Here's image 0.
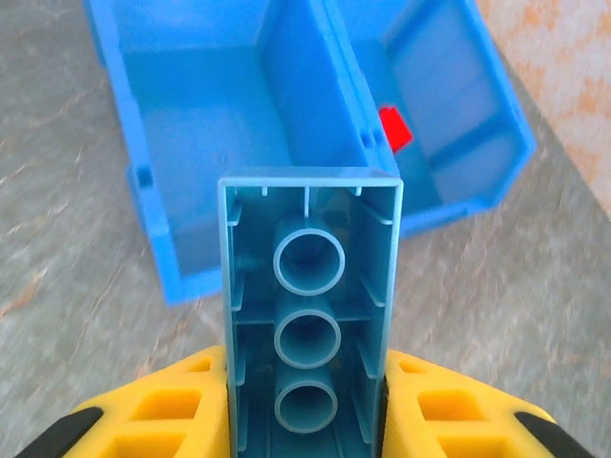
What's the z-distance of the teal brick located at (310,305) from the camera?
Approx. 7.6 centimetres.
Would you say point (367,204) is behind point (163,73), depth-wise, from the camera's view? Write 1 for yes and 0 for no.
0
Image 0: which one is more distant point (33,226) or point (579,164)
Point (579,164).
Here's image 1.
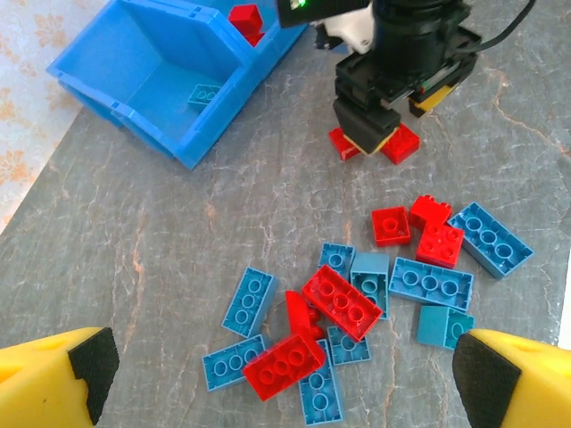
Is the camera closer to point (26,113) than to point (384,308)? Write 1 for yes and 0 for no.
0
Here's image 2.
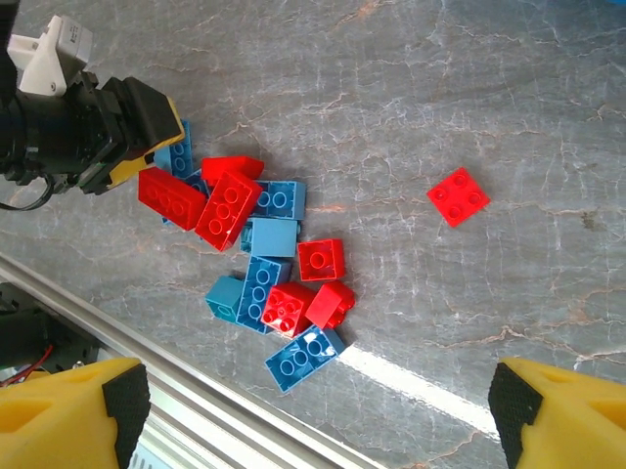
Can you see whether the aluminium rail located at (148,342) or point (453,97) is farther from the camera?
The aluminium rail located at (148,342).
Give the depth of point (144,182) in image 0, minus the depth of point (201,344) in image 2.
-18.7 centimetres.
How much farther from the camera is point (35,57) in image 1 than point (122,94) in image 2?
24.4 centimetres.
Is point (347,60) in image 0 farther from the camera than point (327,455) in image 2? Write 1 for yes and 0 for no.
0
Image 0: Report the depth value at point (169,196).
Approx. 30.8 centimetres.
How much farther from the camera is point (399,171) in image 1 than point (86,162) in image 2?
9.8 centimetres.
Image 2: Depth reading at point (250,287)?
Approx. 34.1 centimetres.
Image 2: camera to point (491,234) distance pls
Approx. 27.8 centimetres.
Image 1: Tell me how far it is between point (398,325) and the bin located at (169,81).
Approx. 48.2 centimetres.
